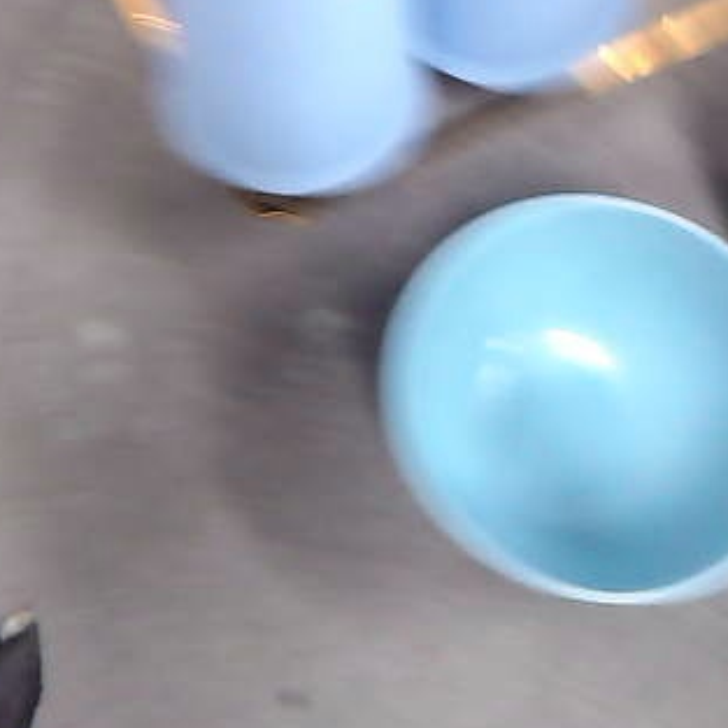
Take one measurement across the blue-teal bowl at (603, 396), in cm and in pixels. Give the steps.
Actual span: about 12.1 cm
Edge pixels: (607, 198), (607, 601)
Apparent span = 601 - 198 = 403 px
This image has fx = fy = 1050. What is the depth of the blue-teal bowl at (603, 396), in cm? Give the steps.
Distance from the camera = focal length * actual span / apparent span = 1050 * 12.1 / 403 = 31.5 cm
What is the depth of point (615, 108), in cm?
39.8
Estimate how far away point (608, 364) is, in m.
0.348
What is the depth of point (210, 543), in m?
0.344
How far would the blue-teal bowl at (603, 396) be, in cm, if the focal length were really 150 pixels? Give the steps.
Distance from the camera = focal length * actual span / apparent span = 150 * 12.1 / 403 = 4.5 cm
